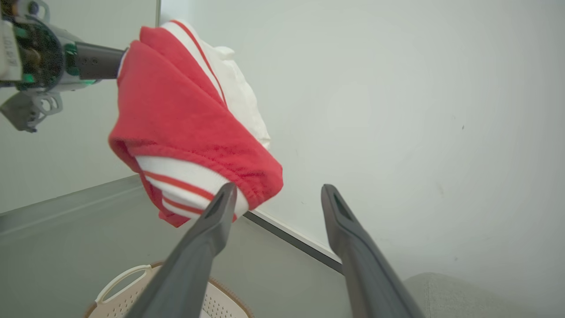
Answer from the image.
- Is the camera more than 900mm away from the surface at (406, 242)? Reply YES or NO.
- NO.
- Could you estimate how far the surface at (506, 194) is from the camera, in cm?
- 49.5cm.
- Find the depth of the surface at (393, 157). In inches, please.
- 23.8in.
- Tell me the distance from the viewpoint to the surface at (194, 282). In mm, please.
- 68mm.
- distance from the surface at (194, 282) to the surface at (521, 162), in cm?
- 70.5cm.
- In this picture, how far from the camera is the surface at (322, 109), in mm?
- 672mm.
